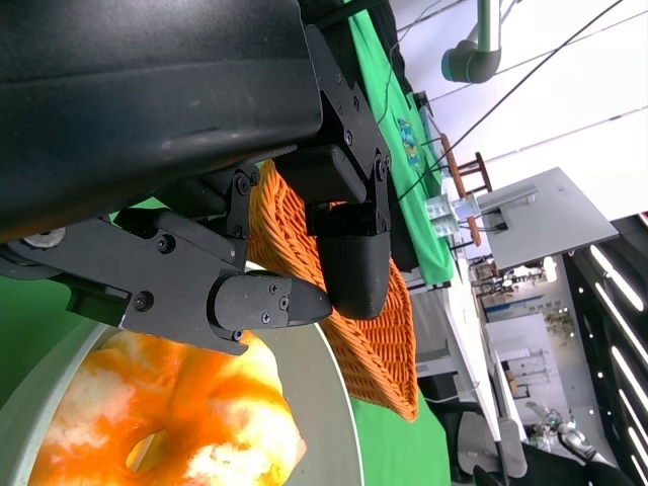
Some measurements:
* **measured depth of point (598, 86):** 178 centimetres.
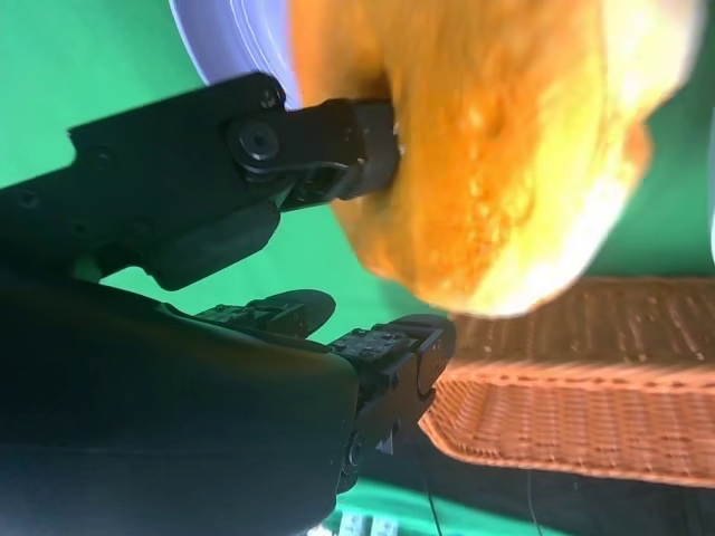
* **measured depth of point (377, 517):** 78 centimetres.
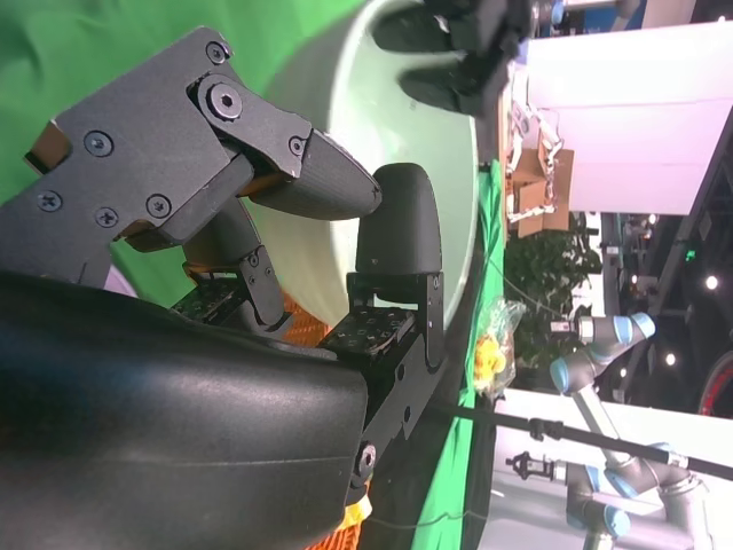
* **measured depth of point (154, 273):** 29 centimetres.
